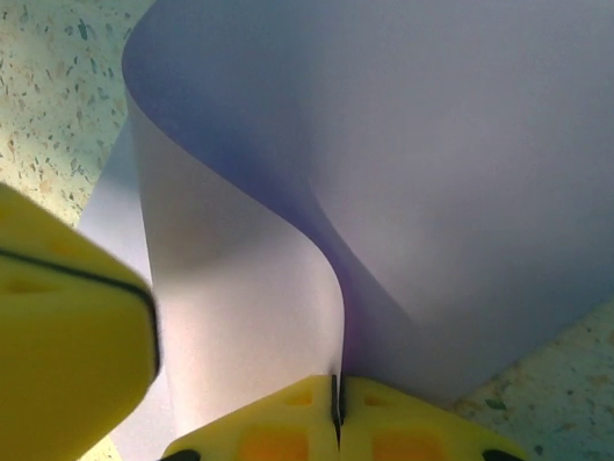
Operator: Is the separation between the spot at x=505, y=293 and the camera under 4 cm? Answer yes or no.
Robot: no
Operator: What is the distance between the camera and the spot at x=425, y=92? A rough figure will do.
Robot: The spot at x=425, y=92 sits about 7 cm away.
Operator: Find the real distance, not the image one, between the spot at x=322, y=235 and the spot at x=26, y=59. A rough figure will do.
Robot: I get 11 cm.
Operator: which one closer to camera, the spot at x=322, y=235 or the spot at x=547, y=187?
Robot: The spot at x=547, y=187, it seems.
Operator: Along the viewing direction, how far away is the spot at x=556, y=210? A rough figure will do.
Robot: It's roughly 7 cm from the lens.
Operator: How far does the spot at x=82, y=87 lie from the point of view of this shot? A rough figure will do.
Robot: Somewhere near 12 cm.
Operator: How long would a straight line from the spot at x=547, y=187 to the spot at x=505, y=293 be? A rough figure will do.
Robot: Best guess: 2 cm.
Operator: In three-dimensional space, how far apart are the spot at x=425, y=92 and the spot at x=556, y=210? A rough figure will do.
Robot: Approximately 3 cm.
